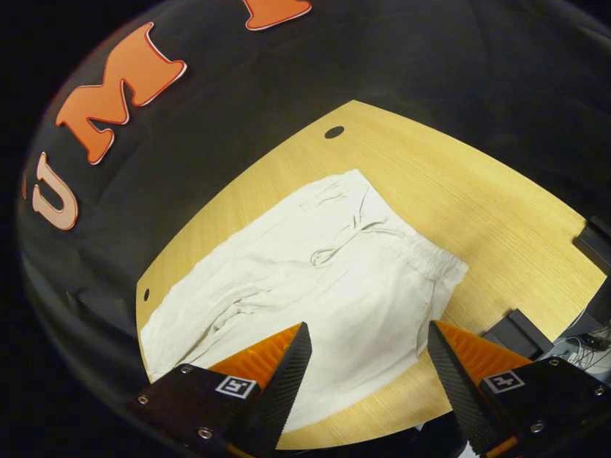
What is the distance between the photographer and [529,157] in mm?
522

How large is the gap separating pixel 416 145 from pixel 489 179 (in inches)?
6.59

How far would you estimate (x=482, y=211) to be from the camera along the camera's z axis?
255mm

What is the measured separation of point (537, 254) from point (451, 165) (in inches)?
8.68

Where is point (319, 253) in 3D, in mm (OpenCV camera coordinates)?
(20, 42, 350)

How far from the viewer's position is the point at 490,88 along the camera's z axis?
0.41m

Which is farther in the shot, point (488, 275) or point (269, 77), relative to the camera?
point (269, 77)

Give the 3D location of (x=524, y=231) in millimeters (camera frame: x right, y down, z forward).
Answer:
(281, 5, 206)

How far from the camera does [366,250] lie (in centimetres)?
31.1

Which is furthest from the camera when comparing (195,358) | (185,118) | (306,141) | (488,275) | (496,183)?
(306,141)

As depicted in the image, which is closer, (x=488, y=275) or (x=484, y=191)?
(x=488, y=275)

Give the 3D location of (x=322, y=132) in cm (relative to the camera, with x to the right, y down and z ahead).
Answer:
(3.3, -29.3, 57.8)

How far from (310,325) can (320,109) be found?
630 mm

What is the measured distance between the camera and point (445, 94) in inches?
19.85

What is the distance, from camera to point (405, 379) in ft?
0.64

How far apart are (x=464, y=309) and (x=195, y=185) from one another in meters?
0.70

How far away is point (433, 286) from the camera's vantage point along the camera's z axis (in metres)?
0.24

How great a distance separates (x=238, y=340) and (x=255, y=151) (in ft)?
1.79

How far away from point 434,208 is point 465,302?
0.525 feet

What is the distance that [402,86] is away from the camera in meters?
0.54

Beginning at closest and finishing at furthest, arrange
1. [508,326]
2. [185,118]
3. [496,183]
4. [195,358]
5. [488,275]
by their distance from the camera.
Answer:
1. [508,326]
2. [488,275]
3. [496,183]
4. [195,358]
5. [185,118]

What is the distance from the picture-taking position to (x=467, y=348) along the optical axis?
84mm

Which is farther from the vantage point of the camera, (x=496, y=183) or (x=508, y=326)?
(x=496, y=183)
